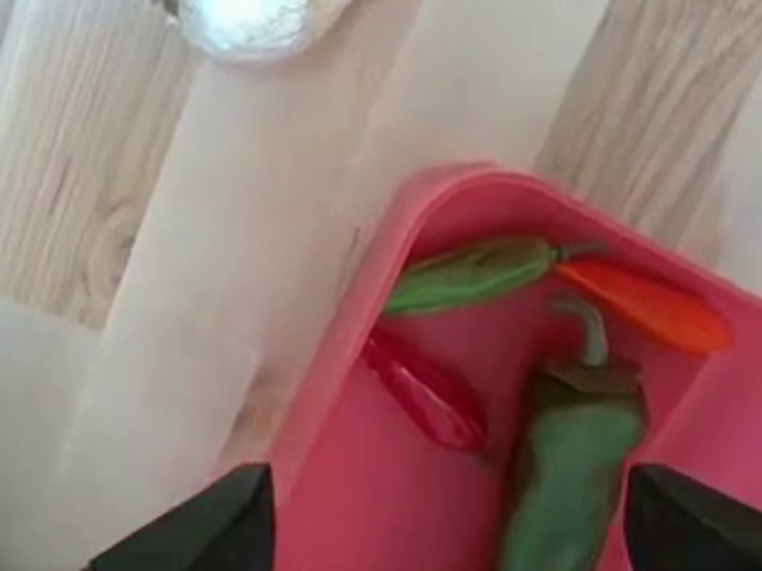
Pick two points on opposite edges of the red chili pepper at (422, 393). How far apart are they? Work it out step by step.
Physical size ≈ 1.8 cm
Edges: (406, 410), (449, 368)
Size in the image = √((449 − 406)² + (410 − 368)²) = 60 px
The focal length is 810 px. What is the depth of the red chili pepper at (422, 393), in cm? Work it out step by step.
Distance from the camera = focal length × physical size ÷ size in the image = 810 × 1.8 ÷ 60 = 24.3 cm
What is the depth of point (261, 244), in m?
0.218
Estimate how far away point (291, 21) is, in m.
0.166
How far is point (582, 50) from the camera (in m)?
0.207
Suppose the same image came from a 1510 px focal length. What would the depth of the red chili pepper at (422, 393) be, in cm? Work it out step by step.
Distance from the camera = focal length × physical size ÷ size in the image = 1510 × 1.8 ÷ 60 = 45.3 cm
